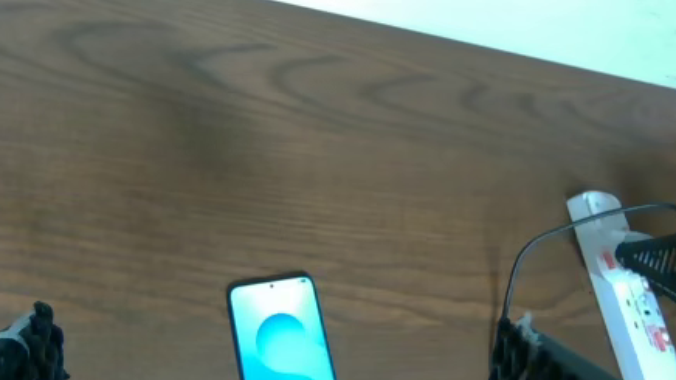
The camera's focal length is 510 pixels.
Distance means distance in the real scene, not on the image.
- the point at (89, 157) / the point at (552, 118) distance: 56.0 centimeters
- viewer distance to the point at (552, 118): 67.8 centimeters
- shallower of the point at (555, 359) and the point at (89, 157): The point at (555, 359)
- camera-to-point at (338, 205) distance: 48.5 centimeters
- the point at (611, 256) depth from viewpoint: 55.2 centimeters
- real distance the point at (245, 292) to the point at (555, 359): 34.6 centimeters
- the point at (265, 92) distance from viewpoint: 50.2 centimeters
